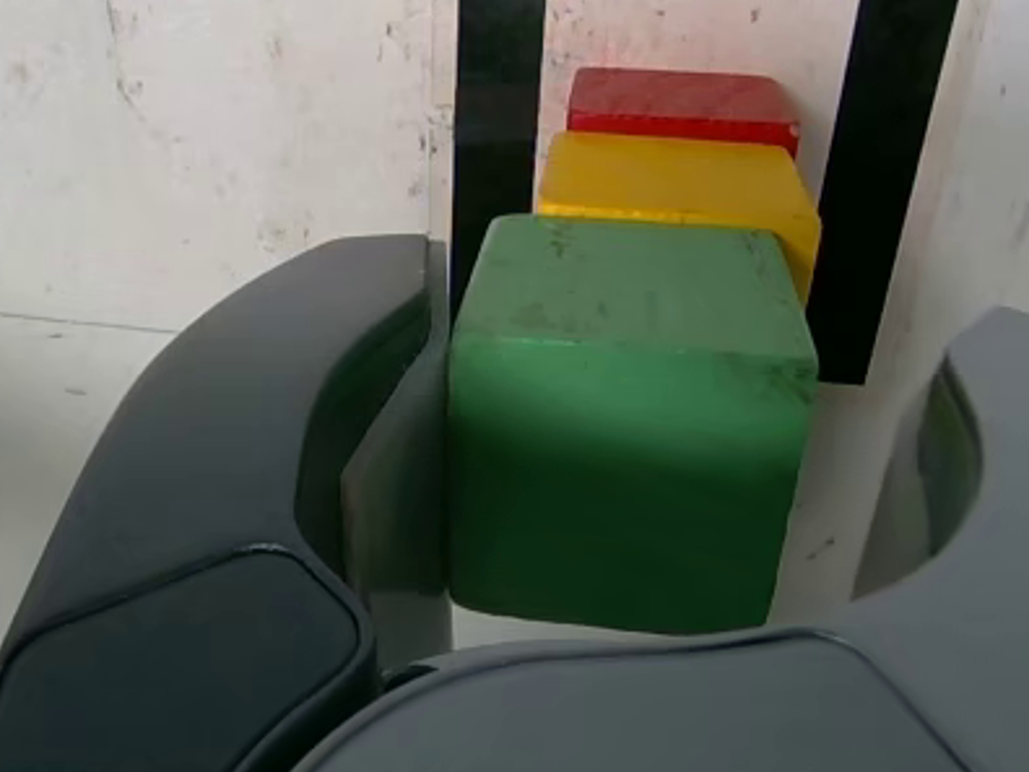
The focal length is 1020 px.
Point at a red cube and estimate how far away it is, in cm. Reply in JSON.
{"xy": [611, 100], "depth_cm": 18.7}
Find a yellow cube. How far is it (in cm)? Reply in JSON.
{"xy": [601, 178], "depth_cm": 15.3}
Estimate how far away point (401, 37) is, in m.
0.216
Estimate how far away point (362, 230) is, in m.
0.239
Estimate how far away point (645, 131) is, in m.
0.176
